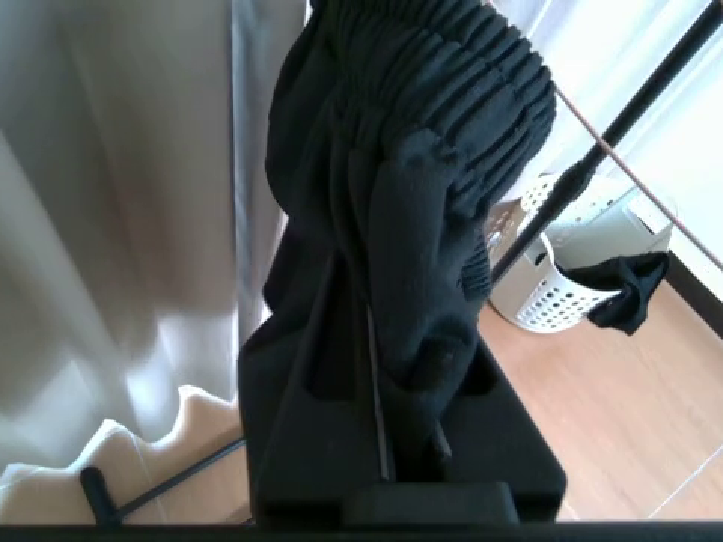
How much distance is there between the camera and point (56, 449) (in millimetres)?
977

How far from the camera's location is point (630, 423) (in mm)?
1356

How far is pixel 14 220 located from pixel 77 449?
2.525 feet

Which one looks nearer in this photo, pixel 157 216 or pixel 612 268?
pixel 157 216

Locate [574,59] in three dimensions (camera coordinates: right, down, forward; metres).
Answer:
(0.352, -0.351, 0.827)

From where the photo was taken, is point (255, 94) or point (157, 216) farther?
point (157, 216)

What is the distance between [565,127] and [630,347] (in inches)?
29.76

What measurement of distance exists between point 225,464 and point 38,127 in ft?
3.001

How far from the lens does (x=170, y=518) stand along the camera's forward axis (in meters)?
1.030

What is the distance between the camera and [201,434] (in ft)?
3.713

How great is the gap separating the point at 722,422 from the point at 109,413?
158.8 cm

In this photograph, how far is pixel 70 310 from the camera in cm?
60.0

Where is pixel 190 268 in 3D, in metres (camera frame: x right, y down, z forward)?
(-0.240, -0.004, 0.686)

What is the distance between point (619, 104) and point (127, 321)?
3.605ft

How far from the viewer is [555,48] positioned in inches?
30.97

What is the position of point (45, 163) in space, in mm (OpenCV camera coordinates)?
(-271, -93, 412)

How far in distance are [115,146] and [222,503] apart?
0.877 meters

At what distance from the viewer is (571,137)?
1160 millimetres

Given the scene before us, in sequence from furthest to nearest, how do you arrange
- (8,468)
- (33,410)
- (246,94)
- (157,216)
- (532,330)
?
(532,330)
(8,468)
(33,410)
(157,216)
(246,94)

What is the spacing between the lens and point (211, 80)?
44.2 cm

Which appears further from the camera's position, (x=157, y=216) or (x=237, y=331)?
(x=237, y=331)

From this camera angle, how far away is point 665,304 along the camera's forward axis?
1600 millimetres

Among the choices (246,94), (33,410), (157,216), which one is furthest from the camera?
(33,410)
